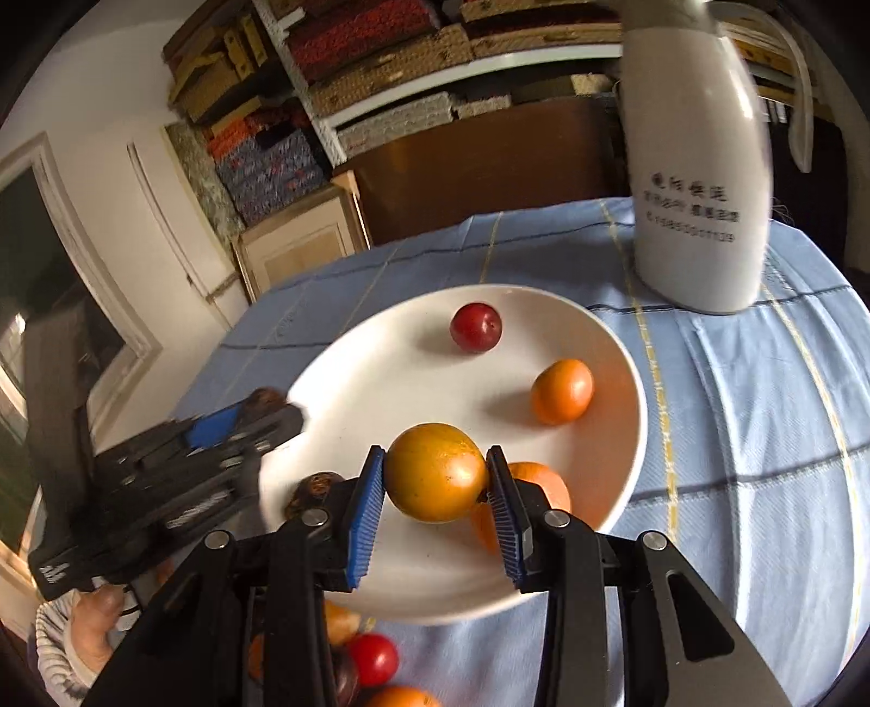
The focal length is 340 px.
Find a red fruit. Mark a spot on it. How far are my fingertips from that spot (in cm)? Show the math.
Where the fingertips would meet: pixel (440, 462), depth ≈ 12.9 cm
Red fruit: pixel (476, 327), depth ≈ 24.4 cm
Forward = object depth − fingertip depth = 24.4 − 12.9 = 11.5 cm
Right of the fingertips ≈ 2.7 cm
Down from the fingertips ≈ -6.8 cm
Distance = √(forward² + right² + down²) = √(11.5² + 2.7² + (-6.8)²) = 13.6 cm
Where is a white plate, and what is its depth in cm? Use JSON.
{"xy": [397, 371], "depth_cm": 28.2}
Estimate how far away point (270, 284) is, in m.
1.240
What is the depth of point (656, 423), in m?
0.175
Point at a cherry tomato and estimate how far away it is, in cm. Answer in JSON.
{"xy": [373, 651], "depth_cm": 11.5}
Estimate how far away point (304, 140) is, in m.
0.965
